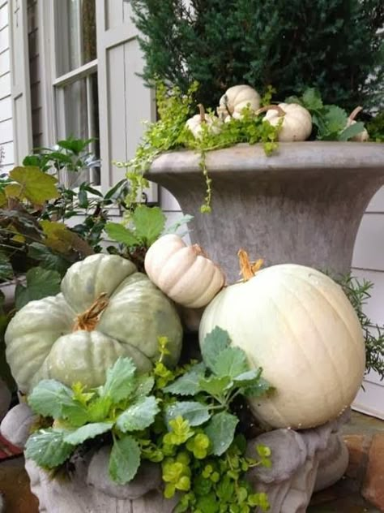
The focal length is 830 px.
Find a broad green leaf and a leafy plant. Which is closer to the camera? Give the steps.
Broad green leaf: at (64, 239), depth ≈ 163.8 cm
Leafy plant: at (161, 425), depth ≈ 111.1 cm
Compare the depths: 111.1 < 163.8
Closer: leafy plant
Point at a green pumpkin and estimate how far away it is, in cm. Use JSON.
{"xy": [102, 332], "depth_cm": 120.2}
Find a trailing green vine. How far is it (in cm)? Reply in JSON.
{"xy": [185, 139], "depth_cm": 154.9}
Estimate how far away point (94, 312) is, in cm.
121.2
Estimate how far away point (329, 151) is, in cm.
142.0
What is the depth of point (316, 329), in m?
1.149
